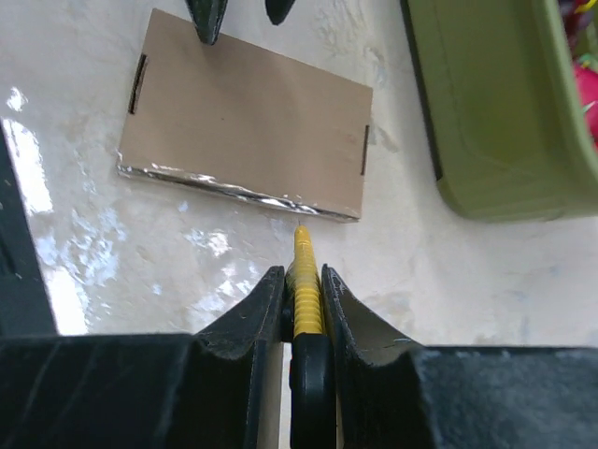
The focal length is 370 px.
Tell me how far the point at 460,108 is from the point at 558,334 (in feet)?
1.03

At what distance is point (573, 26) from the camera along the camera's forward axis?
38.7 centimetres

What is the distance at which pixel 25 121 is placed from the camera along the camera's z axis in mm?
269

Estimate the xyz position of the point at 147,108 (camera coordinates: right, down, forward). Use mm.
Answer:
(-118, -90, 271)

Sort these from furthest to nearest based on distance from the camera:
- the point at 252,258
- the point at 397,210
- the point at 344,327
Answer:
the point at 397,210 > the point at 252,258 > the point at 344,327

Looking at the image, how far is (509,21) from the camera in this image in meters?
0.28

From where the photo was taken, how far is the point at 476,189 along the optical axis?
34.9cm

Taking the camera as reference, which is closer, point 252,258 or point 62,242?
point 62,242

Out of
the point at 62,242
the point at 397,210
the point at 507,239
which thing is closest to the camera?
the point at 62,242

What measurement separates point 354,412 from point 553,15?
30.1 cm

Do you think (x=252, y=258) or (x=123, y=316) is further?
(x=252, y=258)

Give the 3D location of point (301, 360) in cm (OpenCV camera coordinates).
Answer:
(-0.1, 3.2, 9.0)

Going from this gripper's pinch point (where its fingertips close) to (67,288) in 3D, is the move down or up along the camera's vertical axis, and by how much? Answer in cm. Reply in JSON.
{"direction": "down", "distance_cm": 2.5}

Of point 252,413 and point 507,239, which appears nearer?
point 252,413

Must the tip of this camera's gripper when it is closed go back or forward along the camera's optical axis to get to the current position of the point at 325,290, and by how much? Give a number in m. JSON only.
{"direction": "back", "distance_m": 0.036}

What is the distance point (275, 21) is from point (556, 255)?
0.44 meters

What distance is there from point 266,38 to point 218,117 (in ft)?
0.39

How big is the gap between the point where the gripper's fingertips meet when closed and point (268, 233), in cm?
18.2

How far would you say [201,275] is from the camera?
0.30m

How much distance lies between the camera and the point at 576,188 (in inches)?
10.43

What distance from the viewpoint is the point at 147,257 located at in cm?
28.9

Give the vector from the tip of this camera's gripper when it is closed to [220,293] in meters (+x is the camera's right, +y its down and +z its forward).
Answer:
(-0.071, 0.034, 0.156)

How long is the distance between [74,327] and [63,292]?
27mm

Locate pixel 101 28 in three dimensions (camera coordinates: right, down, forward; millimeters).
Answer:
(-168, -165, 297)

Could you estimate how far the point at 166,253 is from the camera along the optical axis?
0.29 m

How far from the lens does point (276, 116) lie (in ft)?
1.01

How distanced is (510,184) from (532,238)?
0.605 ft
